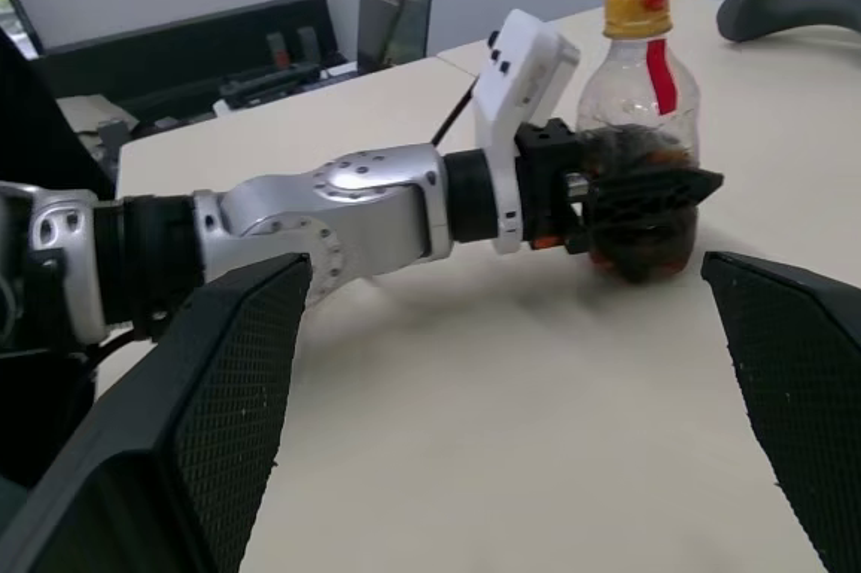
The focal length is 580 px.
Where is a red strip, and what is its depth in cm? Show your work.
Position in the image: (666, 93)
Edge pixels: (653, 40), (670, 111)
Apparent span = √((670 - 653)² + (111 - 40)²) = 73 px
True span ≈ 3.7 cm
Depth = focal length × true span / apparent span = 580 × 3.7 / 73 = 29.4 cm
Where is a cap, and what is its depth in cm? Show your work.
Position in the image: (636, 6)
Edge pixels: (607, 8), (669, 8)
Apparent span = 669 - 607 = 62 px
True span ≈ 3.0 cm
Depth = focal length × true span / apparent span = 580 × 3.0 / 62 = 28.1 cm
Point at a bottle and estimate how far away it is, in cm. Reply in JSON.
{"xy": [639, 104], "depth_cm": 29.5}
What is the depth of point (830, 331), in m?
0.070
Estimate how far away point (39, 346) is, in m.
0.245
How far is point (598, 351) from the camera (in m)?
0.304
